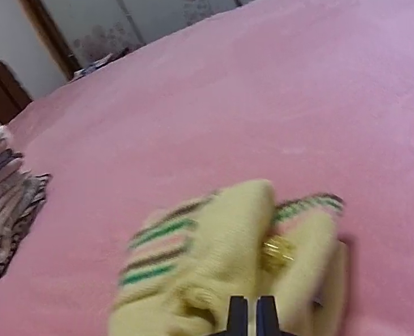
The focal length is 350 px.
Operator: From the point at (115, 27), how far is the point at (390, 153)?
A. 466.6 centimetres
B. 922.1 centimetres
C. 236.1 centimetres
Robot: C
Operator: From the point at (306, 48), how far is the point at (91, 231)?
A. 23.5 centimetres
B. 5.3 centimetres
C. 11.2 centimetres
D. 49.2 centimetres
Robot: D
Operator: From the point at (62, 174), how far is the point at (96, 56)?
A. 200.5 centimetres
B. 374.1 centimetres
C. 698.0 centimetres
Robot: A
